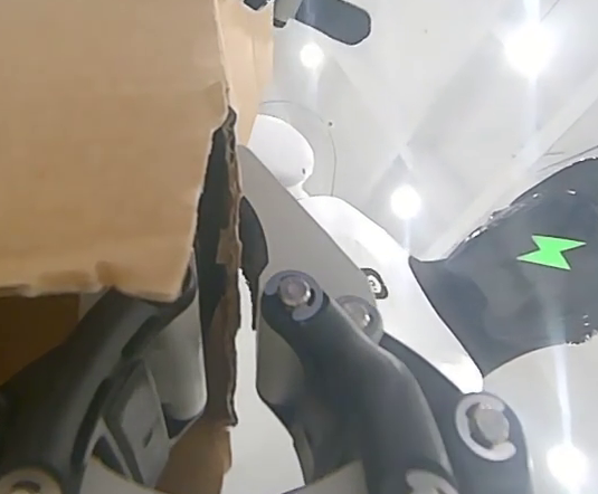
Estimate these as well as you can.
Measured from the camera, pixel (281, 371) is 9.3 centimeters away.
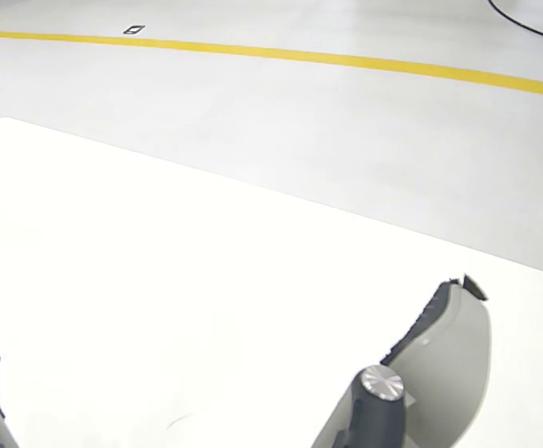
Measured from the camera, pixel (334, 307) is 39.6 centimeters away.
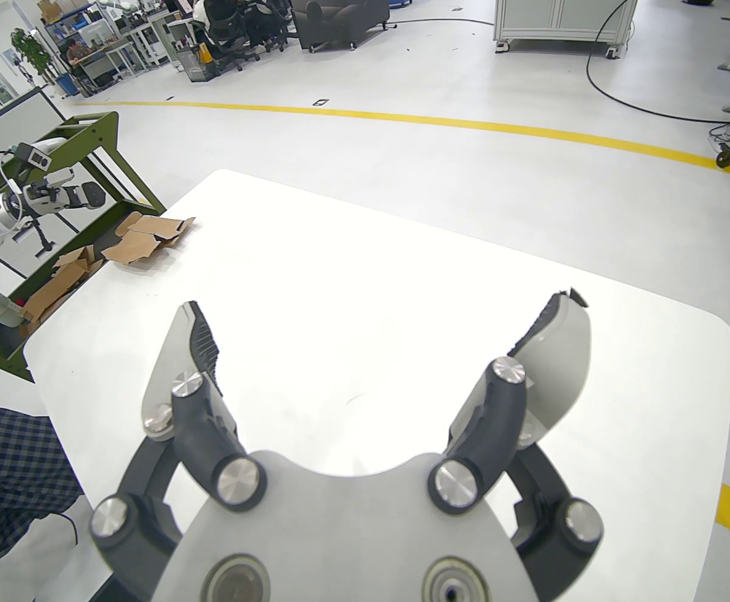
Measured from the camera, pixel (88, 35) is 306.7 centimeters away.
